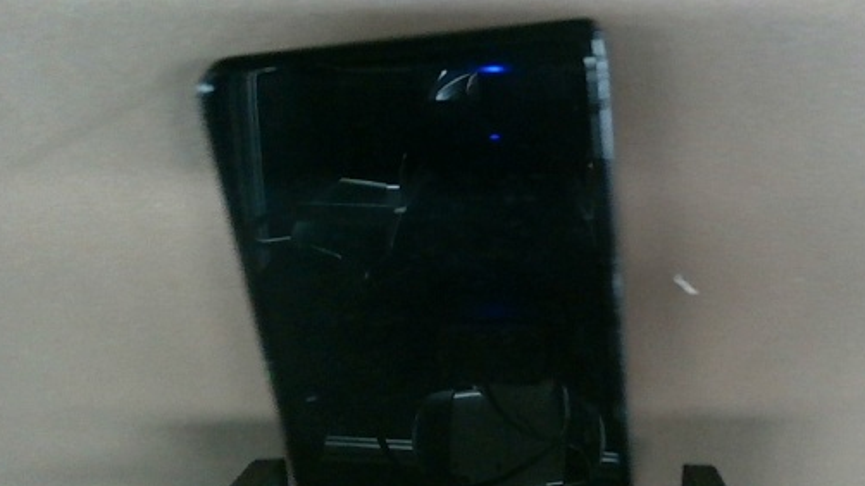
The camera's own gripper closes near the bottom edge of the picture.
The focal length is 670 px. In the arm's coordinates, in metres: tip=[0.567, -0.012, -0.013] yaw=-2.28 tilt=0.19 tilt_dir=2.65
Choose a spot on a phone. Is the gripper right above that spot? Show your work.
Phone: at (417, 183)
Spot straight below the gripper: (491, 479)
Gap right in the picture ≈ -0.011 m
Gap up in the picture ≈ 0.079 m
Picture right, in the arm's axes = (cos(yaw), sin(yaw)) = (cos(-2.28), sin(-2.28)) = (-0.651, -0.759)
Picture up, in the arm's axes = (-sin(yaw), cos(yaw)) = (0.759, -0.651)
Move = gap right × picture right + gap up × picture up = -0.011 × (-0.651, -0.759) + 0.079 × (0.759, -0.651) = (0.067, -0.043) m
New position = tip + move = (0.567, -0.012) + (0.067, -0.043) = (0.634, -0.055) m
Length of the move = √(0.067² + (-0.043)²) = 0.080 m
Lined up (within 0.02 m)? 0.080 ≥ 0.02, so no
